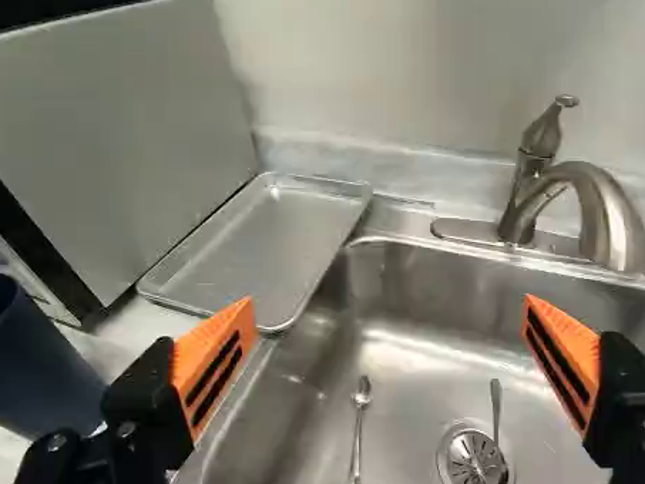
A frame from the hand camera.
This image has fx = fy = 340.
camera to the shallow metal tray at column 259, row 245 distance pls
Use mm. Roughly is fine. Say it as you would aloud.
five hundred forty-three millimetres
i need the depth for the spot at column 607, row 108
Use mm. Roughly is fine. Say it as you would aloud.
three hundred eighty-nine millimetres
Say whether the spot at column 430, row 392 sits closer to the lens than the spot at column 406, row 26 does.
no
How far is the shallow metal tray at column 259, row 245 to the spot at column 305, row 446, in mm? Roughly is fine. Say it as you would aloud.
two hundred ninety-two millimetres
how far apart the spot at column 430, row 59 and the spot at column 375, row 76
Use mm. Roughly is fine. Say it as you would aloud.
ninety millimetres
